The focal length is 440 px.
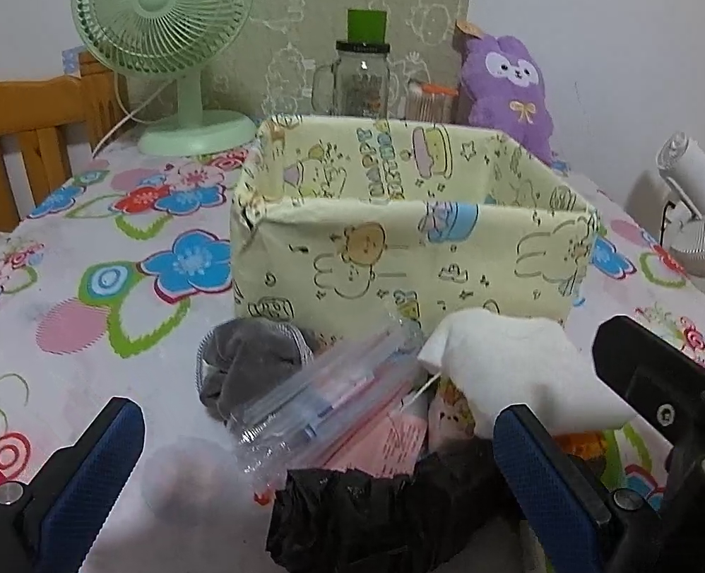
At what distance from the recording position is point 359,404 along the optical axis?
0.623 feet

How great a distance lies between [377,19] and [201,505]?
21.45 inches

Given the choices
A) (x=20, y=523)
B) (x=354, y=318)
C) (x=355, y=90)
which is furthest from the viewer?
(x=355, y=90)

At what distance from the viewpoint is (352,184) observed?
334mm

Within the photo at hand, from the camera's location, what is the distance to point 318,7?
56.5cm

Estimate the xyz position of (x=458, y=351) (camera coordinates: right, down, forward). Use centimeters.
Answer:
(4.5, 2.7, 17.8)

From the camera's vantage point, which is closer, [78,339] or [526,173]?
[78,339]

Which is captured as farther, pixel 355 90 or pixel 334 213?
pixel 355 90

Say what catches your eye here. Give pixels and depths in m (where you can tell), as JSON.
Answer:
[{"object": "clear plastic pouch", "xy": [320, 408]}, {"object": "folded white cloth", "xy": [517, 371], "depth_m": 0.157}, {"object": "crumpled black bag", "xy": [370, 521], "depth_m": 0.125}, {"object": "green fan", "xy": [165, 25], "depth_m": 0.373}, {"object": "glass jar", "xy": [362, 78]}, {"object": "yellow cartoon-print box", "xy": [412, 245], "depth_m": 0.207}]

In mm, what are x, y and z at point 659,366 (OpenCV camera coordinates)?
(74, 19, 84)

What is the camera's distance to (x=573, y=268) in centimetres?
22.5

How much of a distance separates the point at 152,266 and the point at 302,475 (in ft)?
0.745

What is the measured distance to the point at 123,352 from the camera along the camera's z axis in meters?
0.234

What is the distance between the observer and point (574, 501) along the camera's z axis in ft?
0.230

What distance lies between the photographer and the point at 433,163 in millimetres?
332

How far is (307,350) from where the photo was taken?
20.3 centimetres

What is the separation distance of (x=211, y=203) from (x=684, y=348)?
0.440 m

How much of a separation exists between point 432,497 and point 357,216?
0.397 ft
